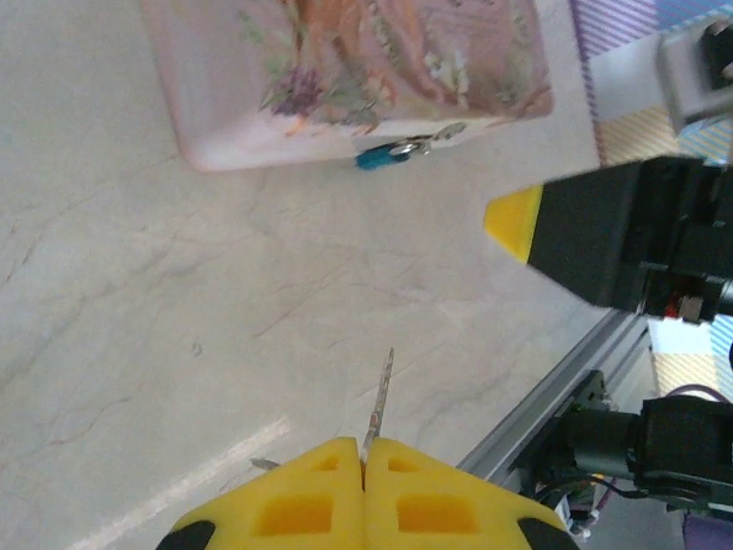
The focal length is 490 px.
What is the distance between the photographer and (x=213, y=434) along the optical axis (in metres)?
0.235

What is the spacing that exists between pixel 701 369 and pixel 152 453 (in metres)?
0.753

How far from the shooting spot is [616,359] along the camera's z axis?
2.047 feet

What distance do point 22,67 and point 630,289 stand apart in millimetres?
258

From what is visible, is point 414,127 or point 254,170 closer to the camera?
point 414,127

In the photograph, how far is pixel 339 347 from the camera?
29.6 centimetres

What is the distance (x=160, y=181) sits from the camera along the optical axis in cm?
22.8

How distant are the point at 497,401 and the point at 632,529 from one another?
0.375 meters

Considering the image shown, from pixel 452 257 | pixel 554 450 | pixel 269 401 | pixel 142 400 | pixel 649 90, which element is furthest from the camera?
pixel 649 90

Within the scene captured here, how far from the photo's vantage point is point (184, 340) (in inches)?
9.01

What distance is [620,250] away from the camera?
0.190 metres

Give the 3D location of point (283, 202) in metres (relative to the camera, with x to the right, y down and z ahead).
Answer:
(-0.047, -0.041, 0.277)

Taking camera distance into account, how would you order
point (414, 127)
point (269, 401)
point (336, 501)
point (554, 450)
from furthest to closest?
point (554, 450), point (269, 401), point (414, 127), point (336, 501)

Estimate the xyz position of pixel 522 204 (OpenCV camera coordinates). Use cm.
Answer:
(6.7, -3.0, 20.9)

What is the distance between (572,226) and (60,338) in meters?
0.212

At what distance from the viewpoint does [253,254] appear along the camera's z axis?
260 millimetres

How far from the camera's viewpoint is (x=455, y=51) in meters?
0.259

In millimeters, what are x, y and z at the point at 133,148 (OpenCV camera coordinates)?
(-107, -58, 220)

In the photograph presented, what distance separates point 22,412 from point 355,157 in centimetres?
22.0

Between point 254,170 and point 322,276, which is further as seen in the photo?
point 322,276

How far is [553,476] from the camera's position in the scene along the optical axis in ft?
1.471

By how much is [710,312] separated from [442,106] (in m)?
0.149
